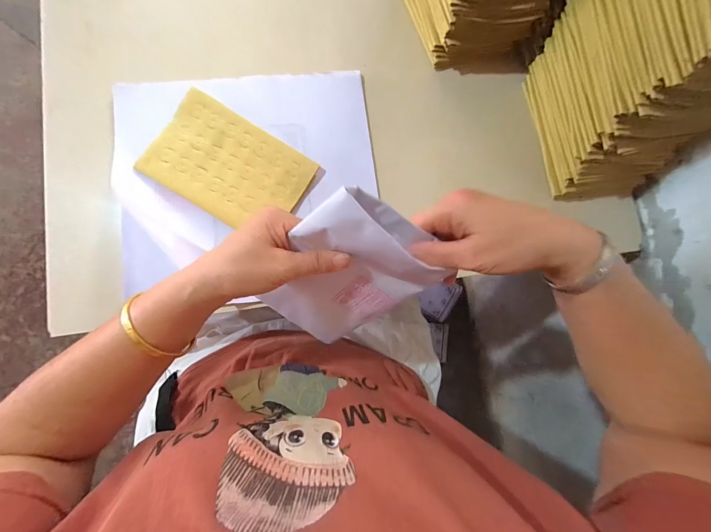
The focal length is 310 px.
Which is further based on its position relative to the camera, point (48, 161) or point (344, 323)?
point (48, 161)

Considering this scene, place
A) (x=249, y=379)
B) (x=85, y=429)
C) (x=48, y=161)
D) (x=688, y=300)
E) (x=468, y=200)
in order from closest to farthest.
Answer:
(x=468, y=200) < (x=85, y=429) < (x=249, y=379) < (x=48, y=161) < (x=688, y=300)

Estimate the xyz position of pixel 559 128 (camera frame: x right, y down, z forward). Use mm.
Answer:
(279, -189, 425)

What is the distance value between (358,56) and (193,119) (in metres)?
0.265

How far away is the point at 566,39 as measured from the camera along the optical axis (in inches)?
15.59

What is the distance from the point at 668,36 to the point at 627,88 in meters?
0.047

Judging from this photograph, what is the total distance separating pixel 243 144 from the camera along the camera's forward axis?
0.397 m

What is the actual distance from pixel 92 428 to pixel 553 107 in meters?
0.639

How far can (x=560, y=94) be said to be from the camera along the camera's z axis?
0.417 meters

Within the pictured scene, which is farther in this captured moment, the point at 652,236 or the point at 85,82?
the point at 652,236

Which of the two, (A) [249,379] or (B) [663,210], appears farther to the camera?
(B) [663,210]

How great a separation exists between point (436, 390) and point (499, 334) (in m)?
0.486

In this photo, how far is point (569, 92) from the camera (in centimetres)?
40.3

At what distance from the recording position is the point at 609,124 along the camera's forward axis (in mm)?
351

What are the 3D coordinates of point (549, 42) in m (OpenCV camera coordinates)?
(0.265, -0.307, 0.424)

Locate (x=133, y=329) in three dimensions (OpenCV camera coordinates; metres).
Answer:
(-0.171, 0.049, 0.238)

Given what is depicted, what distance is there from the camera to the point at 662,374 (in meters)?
0.248

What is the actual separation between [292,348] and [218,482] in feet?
0.762

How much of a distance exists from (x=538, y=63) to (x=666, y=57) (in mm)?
180

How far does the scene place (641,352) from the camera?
0.825 feet

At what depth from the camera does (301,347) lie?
0.434 meters

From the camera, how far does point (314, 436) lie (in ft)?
0.810

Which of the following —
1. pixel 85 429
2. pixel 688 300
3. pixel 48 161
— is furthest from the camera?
pixel 688 300
